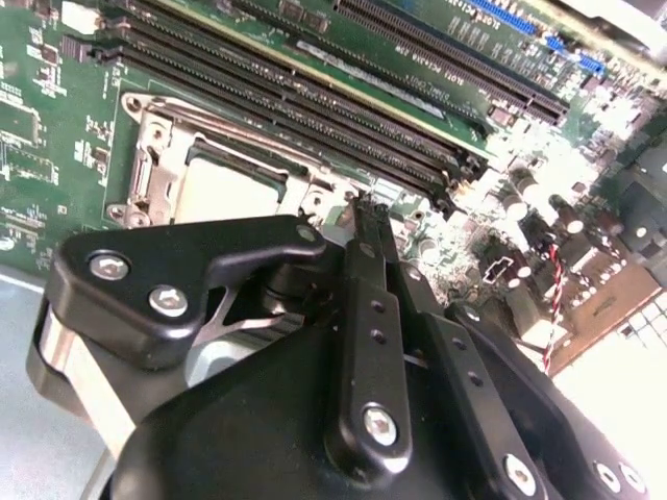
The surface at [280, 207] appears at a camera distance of 17.7 cm.
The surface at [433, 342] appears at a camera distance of 9.1 cm.
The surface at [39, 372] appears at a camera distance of 7.9 cm.
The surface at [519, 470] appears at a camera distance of 6.5 cm.
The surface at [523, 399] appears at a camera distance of 9.7 cm.
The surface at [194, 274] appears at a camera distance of 8.0 cm.
